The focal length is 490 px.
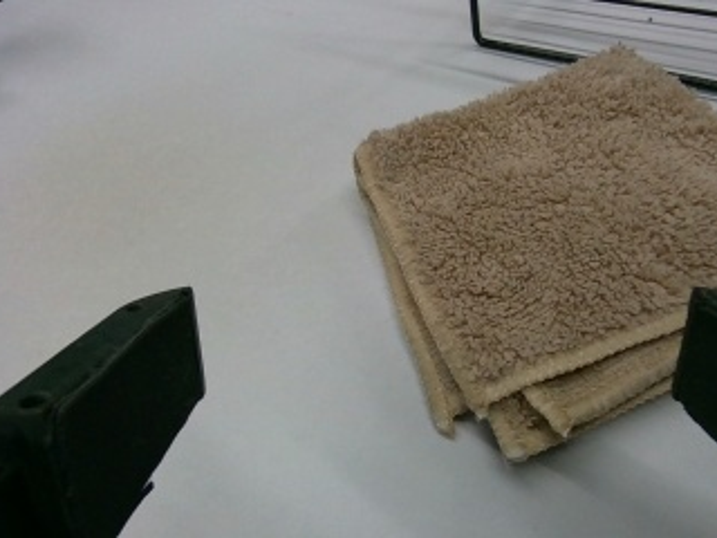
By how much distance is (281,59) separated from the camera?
0.312 m

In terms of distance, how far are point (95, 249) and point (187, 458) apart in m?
0.124

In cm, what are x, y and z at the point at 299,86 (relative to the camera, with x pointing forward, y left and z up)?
(28.5, 3.4, 10.6)

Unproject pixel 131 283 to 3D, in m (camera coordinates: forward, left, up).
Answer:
(0.212, 0.095, -0.006)

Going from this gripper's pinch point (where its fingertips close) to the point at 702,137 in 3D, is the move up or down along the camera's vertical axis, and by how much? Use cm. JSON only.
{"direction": "up", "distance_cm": 5.3}

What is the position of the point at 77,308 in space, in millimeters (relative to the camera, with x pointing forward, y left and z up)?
(210, 116, -16)

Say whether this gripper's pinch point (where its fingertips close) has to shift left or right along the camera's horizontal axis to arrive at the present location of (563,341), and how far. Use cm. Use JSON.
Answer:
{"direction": "right", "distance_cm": 4.0}

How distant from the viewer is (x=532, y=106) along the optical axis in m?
0.193

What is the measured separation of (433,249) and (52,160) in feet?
0.823

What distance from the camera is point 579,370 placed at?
0.417 feet

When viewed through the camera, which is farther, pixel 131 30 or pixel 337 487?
pixel 131 30

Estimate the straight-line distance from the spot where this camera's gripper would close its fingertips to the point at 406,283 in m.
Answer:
0.046

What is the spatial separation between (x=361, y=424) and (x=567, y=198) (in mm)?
101

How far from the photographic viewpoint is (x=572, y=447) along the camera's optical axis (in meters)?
0.127

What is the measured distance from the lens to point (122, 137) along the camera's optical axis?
294 mm

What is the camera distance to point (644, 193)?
155 mm

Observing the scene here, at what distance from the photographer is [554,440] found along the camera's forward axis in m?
0.122

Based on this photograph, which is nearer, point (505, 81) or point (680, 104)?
point (680, 104)

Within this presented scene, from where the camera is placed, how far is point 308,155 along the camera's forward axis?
0.240m

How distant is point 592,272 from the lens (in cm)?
14.2

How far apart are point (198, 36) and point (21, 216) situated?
18.4cm

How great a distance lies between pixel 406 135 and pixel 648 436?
0.132 metres

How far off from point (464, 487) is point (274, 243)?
0.400 feet

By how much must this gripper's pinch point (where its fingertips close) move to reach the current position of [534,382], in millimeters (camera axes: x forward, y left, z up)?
(14, -30, -23)

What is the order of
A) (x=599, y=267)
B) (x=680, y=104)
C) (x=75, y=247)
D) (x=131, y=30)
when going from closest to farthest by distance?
(x=599, y=267) → (x=680, y=104) → (x=75, y=247) → (x=131, y=30)

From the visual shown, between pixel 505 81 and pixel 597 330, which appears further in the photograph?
pixel 505 81

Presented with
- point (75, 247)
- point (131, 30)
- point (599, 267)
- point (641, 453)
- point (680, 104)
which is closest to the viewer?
point (641, 453)
